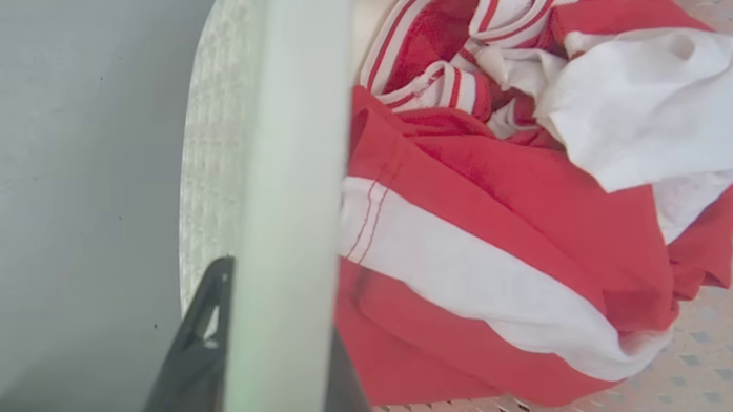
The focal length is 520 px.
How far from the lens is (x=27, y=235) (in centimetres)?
33.9

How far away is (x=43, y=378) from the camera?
35.8cm

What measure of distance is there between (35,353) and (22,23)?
0.799 ft

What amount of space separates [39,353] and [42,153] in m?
0.155

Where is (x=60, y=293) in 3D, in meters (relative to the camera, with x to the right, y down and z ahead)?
(-0.232, 0.066, 0.356)

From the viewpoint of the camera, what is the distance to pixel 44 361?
35.7cm

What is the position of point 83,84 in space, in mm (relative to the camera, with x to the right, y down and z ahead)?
(-201, -88, 343)

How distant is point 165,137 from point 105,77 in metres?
0.059

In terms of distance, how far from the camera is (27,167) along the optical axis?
1.094ft

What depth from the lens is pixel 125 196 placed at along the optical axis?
367mm

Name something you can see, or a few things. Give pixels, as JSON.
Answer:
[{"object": "garment", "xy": [504, 224]}]

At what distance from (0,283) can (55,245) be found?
0.048 m

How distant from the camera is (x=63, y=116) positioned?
1.115 ft

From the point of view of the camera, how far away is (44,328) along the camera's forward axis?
13.93 inches

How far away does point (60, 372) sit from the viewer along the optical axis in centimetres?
36.3
